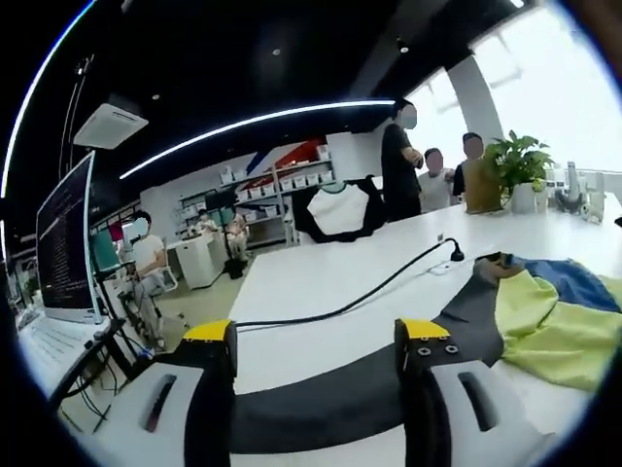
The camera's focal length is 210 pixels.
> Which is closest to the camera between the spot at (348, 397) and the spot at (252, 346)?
spot at (348, 397)
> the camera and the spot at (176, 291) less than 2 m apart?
no
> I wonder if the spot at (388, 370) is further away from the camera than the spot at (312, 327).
no
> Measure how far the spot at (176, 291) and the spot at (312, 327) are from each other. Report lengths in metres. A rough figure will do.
3.45
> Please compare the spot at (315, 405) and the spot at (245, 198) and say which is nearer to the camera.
spot at (315, 405)
